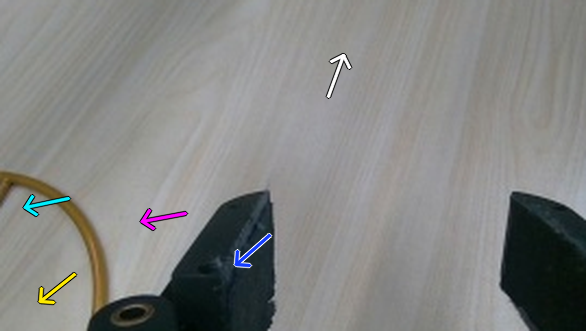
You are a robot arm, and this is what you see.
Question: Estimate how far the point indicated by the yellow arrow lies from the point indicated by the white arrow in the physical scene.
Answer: 180 mm

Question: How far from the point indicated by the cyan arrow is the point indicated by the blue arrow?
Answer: 185 mm

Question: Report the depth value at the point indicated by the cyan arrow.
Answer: 227 mm

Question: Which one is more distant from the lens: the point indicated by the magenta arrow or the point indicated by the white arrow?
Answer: the point indicated by the white arrow

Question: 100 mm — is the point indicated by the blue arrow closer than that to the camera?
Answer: yes

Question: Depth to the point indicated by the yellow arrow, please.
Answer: 201 mm

